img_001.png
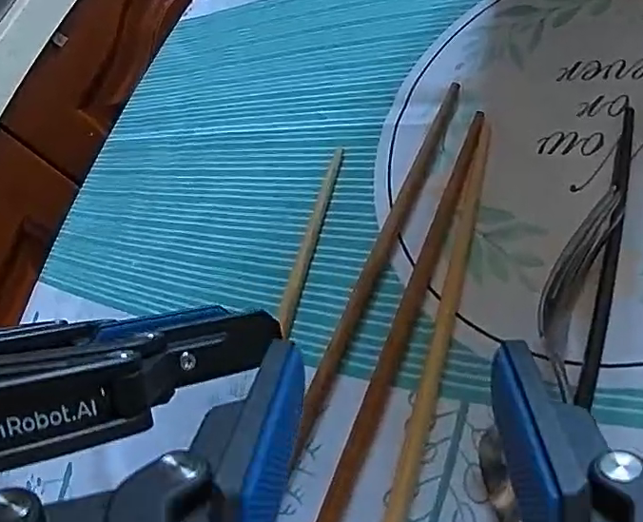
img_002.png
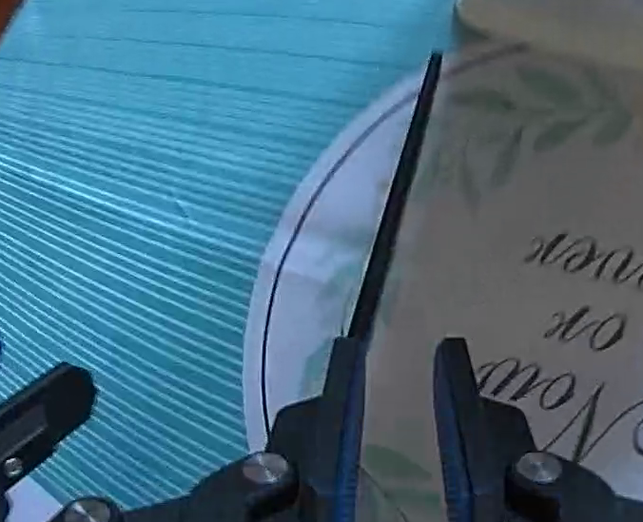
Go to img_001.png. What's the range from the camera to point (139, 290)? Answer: 298 millimeters
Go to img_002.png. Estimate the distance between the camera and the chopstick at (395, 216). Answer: 171 millimeters
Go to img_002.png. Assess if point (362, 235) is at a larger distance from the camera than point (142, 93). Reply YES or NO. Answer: NO
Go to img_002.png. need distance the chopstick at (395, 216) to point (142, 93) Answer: 126 millimeters
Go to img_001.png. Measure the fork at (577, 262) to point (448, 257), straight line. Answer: 48 millimeters
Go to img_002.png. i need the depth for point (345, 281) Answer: 171 millimeters
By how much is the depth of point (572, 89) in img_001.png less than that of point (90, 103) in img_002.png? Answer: 33 millimeters
